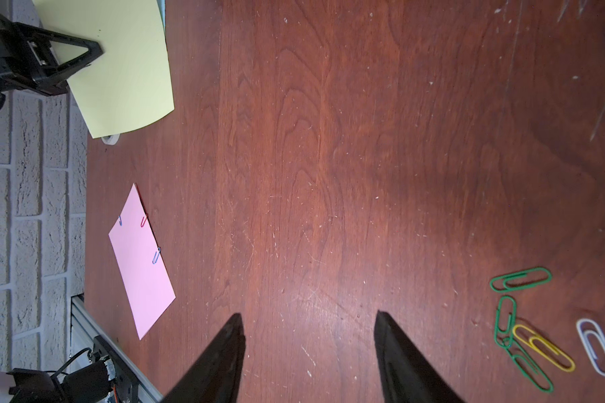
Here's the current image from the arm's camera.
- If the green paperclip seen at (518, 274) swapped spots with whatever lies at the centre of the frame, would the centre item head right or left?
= right
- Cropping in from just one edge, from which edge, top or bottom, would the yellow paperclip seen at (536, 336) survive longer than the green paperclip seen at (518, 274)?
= top
